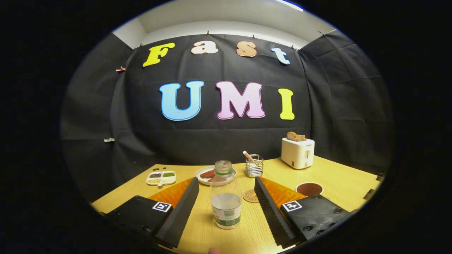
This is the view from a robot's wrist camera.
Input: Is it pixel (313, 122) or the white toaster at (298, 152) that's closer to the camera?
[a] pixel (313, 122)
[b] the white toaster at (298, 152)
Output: [b] the white toaster at (298, 152)
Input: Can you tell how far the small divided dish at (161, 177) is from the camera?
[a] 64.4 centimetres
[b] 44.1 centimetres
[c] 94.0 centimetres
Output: [b] 44.1 centimetres
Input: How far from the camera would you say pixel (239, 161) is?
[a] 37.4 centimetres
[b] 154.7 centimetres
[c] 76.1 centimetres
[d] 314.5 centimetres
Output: [c] 76.1 centimetres
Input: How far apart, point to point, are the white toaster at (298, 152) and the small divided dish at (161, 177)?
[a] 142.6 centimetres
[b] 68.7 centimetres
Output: [b] 68.7 centimetres
